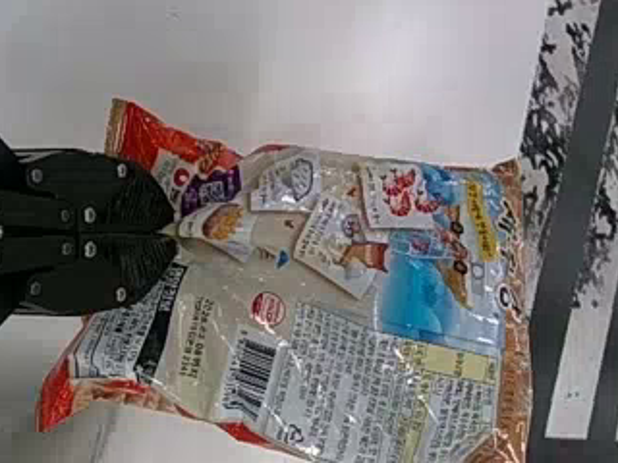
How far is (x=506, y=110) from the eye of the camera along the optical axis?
44.5 cm

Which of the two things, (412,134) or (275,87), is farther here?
(412,134)

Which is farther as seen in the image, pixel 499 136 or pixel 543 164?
pixel 543 164

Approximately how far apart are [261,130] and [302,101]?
1.64 inches

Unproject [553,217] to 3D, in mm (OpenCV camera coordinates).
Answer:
(1090, -65, 1876)

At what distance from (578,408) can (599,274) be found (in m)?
0.676

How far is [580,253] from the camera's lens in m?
2.016

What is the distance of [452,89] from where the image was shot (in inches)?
15.88

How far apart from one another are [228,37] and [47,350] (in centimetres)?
23.3

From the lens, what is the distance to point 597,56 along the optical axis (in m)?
1.993

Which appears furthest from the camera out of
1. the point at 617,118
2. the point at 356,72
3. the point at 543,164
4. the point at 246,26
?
the point at 617,118

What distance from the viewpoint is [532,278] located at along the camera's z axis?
1812mm

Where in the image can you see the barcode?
[250,373]

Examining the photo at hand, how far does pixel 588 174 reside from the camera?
2.007 meters

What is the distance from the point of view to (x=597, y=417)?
2209mm

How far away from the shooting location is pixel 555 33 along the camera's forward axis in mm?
1799

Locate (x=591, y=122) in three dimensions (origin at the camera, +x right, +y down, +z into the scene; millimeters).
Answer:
(1349, -521, 2000)

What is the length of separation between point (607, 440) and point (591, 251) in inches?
42.82
